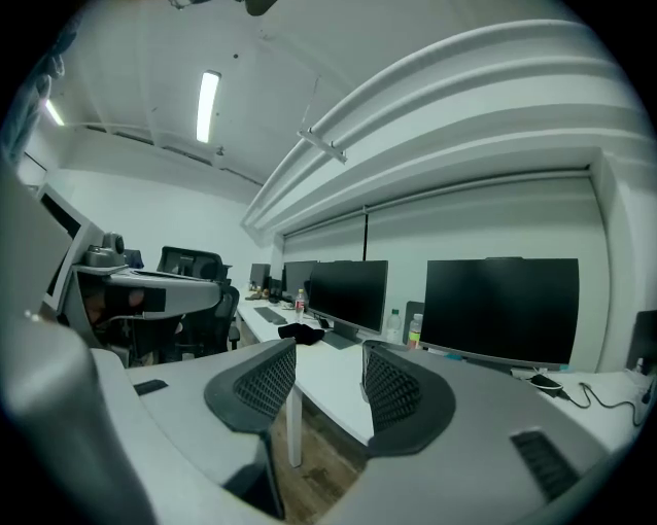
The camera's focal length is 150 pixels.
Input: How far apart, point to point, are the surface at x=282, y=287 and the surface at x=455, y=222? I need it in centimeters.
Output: Around 161.6 centimeters.
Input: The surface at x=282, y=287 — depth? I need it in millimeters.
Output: Maybe 1620 millimeters.
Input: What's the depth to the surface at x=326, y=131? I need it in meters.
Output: The depth is 0.818 meters.
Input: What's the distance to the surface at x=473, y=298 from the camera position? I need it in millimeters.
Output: 382 millimeters from the camera.
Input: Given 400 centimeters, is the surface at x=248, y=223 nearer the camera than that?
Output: Yes.
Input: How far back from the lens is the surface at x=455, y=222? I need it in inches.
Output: That's 31.7 inches.
